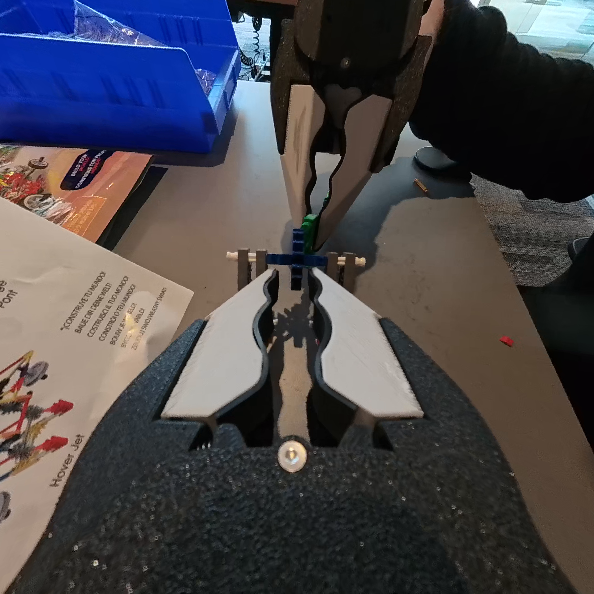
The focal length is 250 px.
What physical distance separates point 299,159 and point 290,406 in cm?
17.1

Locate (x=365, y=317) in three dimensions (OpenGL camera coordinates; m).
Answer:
(0.026, -0.008, -0.095)

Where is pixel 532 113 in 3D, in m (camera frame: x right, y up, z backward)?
(0.222, 0.173, -0.235)

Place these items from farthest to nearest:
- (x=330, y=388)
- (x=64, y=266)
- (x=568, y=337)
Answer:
1. (x=568, y=337)
2. (x=64, y=266)
3. (x=330, y=388)

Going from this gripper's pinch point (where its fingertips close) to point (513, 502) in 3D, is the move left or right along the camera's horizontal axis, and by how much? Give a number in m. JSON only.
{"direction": "right", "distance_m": 0.042}

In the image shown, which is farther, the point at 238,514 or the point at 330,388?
the point at 330,388

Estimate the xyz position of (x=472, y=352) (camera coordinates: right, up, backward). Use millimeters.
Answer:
(144, -46, -205)

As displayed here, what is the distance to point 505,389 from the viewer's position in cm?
19.1

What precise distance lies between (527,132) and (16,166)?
0.533 metres

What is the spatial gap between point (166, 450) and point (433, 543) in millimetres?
54

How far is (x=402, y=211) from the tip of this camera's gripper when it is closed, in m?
0.201

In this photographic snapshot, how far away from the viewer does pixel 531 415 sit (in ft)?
0.599

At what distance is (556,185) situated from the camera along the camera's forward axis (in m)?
0.281

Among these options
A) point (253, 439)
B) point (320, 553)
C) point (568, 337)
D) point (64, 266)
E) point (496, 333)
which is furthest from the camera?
point (568, 337)

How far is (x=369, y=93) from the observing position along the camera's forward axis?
0.505ft

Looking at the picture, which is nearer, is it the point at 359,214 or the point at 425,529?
the point at 425,529

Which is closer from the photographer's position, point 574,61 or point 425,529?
point 425,529

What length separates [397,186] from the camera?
1.017 ft

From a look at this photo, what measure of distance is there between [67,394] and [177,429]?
0.170 feet

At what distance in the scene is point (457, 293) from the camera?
23.4 cm

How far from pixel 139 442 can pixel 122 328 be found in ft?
0.188

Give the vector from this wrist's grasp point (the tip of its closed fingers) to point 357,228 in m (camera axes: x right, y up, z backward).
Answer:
(0.066, 0.058, -0.118)

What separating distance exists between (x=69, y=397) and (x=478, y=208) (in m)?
0.389

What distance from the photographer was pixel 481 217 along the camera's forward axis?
29.0cm

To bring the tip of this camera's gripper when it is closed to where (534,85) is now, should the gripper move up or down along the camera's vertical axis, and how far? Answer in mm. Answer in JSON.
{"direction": "up", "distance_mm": 174}

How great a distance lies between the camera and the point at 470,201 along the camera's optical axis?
0.304m

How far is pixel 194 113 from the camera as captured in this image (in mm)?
276
